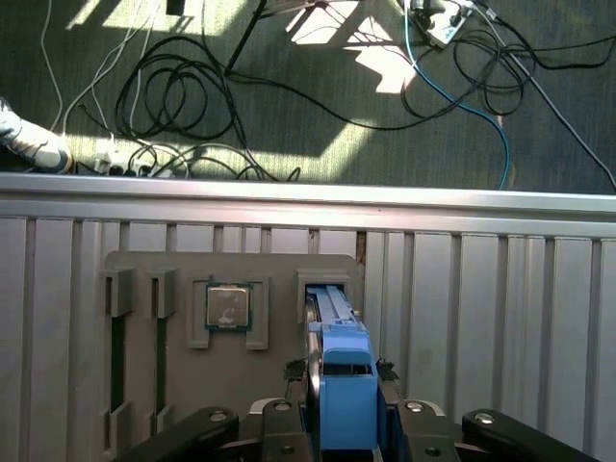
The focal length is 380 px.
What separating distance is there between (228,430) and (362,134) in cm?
112.5

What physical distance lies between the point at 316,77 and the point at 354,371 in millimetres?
1140

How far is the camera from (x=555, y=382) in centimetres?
31.7

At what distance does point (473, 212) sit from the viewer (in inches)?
12.53

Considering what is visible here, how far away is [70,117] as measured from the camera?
3.790 ft

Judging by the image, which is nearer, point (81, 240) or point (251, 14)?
point (81, 240)

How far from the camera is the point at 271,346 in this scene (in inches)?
12.12

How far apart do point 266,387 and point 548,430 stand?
0.240 metres

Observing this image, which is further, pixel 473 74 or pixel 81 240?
pixel 473 74

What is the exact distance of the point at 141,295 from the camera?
11.92 inches

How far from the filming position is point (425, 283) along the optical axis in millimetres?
318

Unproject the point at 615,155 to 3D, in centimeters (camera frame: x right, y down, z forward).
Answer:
(94.3, -24.6, 115.4)

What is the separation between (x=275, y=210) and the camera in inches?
12.50

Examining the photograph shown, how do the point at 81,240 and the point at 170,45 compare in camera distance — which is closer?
the point at 81,240

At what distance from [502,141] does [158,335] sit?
46.05 inches

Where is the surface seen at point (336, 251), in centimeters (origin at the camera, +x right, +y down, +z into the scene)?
(2.4, 1.3, 31.7)

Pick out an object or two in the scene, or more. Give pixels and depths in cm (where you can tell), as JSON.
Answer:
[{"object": "grey holder plate", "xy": [279, 274], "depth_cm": 30.7}, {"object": "square processor chip", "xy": [227, 308], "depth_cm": 29.7}, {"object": "floor", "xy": [193, 86], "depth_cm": 115.1}, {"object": "disk", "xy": [335, 318]}]

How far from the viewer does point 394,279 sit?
31.7 cm
